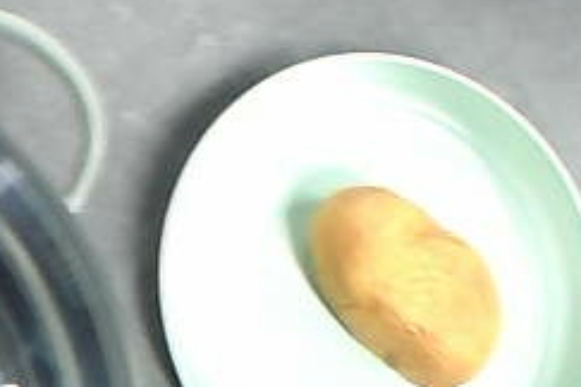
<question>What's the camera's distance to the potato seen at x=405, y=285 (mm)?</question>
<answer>435 mm</answer>
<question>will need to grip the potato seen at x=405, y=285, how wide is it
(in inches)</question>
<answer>2.3 in</answer>
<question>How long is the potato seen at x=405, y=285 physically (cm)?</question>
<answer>9.0 cm</answer>
